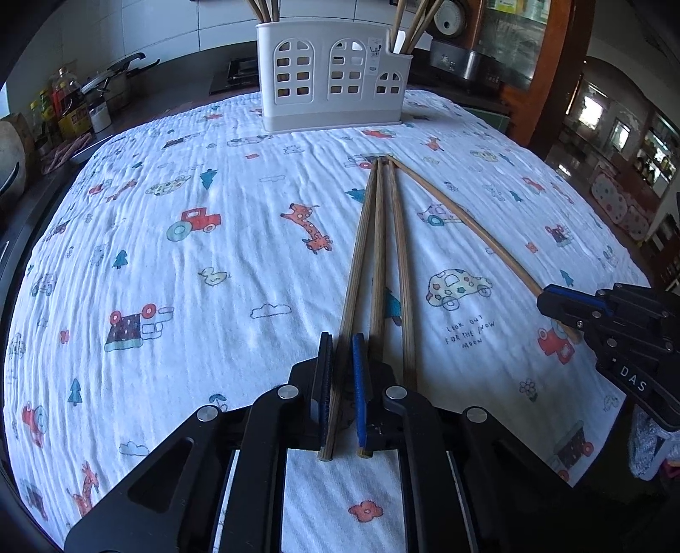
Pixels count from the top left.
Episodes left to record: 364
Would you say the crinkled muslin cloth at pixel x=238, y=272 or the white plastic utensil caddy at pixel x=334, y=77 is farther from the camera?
The white plastic utensil caddy.

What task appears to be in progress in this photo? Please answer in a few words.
Picking up and sorting wooden chopsticks

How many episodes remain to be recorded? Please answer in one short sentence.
There are 364 episodes left to record.

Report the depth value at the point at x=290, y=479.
8.6 centimeters from the camera.

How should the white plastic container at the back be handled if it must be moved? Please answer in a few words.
Keep it upright and lift gently

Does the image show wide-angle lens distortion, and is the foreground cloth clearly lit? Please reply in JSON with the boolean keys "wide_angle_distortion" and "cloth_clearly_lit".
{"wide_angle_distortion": true, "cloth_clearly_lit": true}

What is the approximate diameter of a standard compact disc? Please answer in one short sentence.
A standard compact disc is about 12 centimetres in diameter.

